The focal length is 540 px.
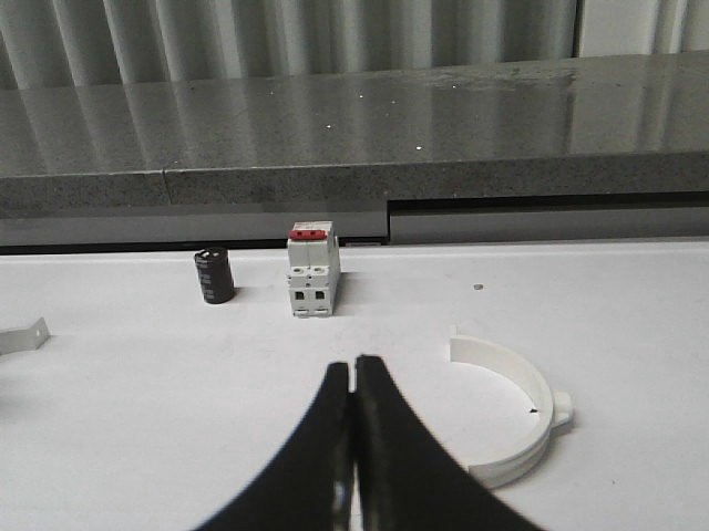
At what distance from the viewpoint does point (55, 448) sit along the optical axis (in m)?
0.361

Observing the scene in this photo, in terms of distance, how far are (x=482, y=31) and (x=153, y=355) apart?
83.6cm

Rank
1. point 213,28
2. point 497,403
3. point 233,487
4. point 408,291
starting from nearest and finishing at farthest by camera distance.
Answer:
point 233,487
point 497,403
point 408,291
point 213,28

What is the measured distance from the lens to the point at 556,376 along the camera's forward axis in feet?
1.286

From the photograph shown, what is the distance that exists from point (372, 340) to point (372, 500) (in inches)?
14.66

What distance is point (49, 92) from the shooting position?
106.0cm

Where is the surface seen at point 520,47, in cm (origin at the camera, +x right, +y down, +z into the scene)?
(31.7, -38.6, 103.0)

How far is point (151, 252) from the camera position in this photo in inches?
24.23

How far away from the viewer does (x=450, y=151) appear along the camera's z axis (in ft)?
1.832

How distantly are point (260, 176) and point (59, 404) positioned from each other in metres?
0.268

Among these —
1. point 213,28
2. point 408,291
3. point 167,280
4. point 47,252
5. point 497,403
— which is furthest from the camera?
point 213,28

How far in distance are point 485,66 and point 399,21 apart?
0.180 m

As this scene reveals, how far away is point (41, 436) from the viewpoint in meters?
0.371

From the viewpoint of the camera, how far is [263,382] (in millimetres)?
407

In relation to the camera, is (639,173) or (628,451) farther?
(639,173)

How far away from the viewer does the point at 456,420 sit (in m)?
0.360

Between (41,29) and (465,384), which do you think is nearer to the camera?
(465,384)

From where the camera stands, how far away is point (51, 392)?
1.353 ft

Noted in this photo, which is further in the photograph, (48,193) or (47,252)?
(47,252)

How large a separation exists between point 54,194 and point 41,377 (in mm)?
234

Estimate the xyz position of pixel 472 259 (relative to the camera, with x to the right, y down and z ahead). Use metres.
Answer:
(0.123, 0.007, 0.553)

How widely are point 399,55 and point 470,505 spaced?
105.8 centimetres

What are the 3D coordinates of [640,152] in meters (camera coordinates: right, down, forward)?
(0.269, -0.093, 0.511)
